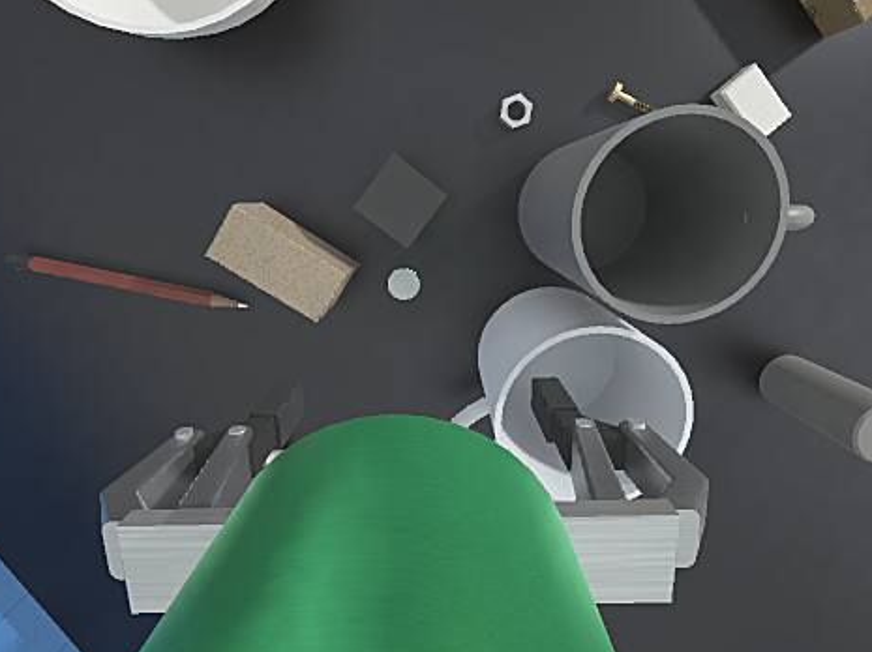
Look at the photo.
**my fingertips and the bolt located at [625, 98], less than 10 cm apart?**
no

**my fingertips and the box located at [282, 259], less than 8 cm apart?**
no

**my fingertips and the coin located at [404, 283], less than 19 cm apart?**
yes

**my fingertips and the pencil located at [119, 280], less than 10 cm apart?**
no

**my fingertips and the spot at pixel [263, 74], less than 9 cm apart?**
no

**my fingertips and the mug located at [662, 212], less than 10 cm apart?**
no

